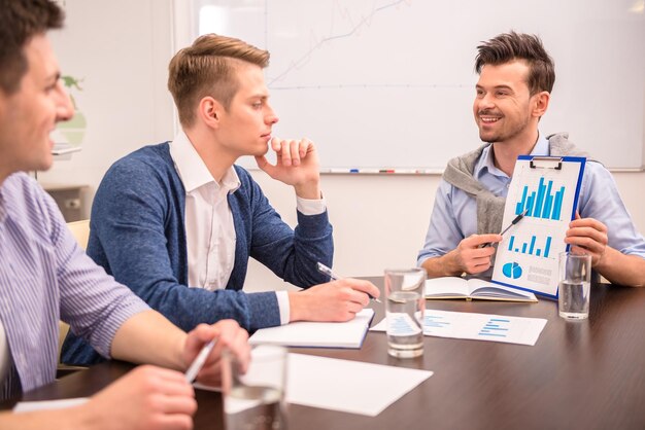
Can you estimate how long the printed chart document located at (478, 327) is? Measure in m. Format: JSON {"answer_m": 0.287}
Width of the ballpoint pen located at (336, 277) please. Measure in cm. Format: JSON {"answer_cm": 1.2}
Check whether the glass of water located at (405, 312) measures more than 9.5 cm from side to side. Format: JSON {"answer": false}
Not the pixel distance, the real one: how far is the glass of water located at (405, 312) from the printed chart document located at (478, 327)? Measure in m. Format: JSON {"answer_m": 0.206}
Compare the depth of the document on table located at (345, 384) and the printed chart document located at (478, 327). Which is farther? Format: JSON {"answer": "printed chart document"}
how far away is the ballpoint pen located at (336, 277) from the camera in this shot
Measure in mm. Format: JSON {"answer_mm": 1994}
